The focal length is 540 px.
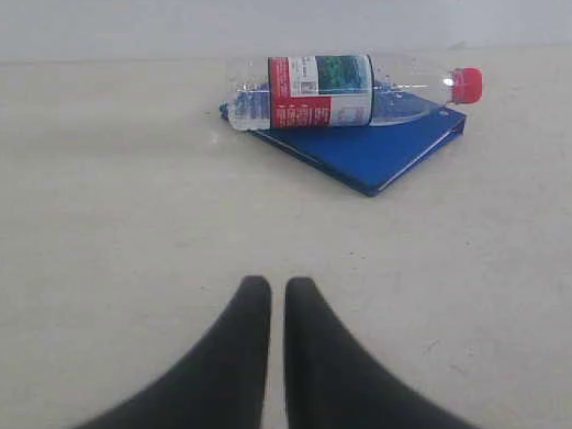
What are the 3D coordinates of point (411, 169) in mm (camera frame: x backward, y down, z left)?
(-470, -39, -109)

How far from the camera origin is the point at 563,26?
0.705m

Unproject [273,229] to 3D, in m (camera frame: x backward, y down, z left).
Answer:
(-0.407, 0.012, 0.009)

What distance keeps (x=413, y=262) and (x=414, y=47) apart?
409mm

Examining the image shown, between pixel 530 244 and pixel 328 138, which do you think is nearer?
pixel 530 244

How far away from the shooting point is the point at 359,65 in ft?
1.528

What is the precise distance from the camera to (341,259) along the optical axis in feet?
1.255

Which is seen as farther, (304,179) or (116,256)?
(304,179)

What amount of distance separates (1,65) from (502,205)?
57.0cm

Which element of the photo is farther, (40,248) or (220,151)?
(220,151)

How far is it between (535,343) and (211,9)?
496 mm

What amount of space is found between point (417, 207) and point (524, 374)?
15.7cm

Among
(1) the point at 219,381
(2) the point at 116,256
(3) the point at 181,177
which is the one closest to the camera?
(1) the point at 219,381

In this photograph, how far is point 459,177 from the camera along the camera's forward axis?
18.39 inches

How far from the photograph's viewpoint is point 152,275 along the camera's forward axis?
36.6 cm

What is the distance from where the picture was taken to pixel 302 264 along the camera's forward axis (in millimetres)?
378

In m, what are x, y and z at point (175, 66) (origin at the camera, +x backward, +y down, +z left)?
(-0.644, -0.178, 0.133)

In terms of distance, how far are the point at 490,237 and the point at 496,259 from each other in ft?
0.077

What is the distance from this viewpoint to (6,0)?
591mm

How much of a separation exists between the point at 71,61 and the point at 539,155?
1.728ft

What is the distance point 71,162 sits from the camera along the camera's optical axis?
1.555 ft

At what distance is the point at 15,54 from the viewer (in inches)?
24.76

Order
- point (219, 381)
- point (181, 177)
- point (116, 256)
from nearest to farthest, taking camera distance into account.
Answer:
point (219, 381)
point (116, 256)
point (181, 177)
